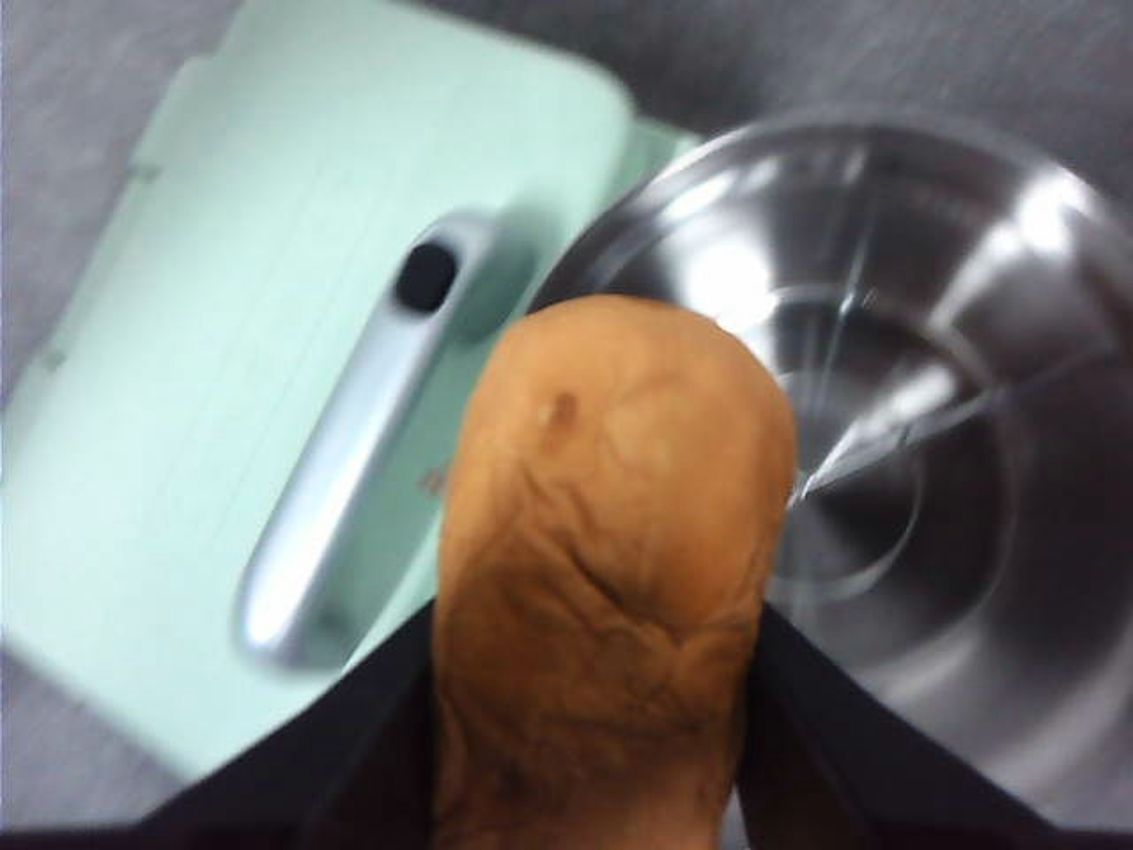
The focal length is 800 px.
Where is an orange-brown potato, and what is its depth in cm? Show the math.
Pixel: (611, 567)
Edge pixels: (439, 560), (762, 606)
Size in pixels = √((762 − 439)² + (606 − 560)²) = 326 px
Real size ≈ 3.9 cm
Distance from the camera = focal length × real size ÷ size in pixels = 800 × 3.9 ÷ 326 = 9.6 cm
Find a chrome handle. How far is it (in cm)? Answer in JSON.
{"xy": [354, 494], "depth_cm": 21.2}
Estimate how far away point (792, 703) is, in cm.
8.4
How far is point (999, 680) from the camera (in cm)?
20.8
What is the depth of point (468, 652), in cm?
9.3
